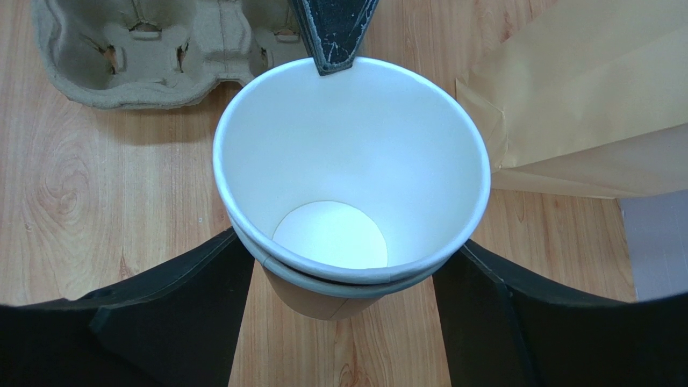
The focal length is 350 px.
1. For a two-finger grasp, how wide is the inner cup at (356,153)? Report lengths in cm.
The width across the inner cup at (356,153) works out to 8.2cm.
2. From where this photo was taken, how far away is the inner cup at (356,153)? Report lengths in cm.
The distance between the lens and the inner cup at (356,153) is 15.7cm.
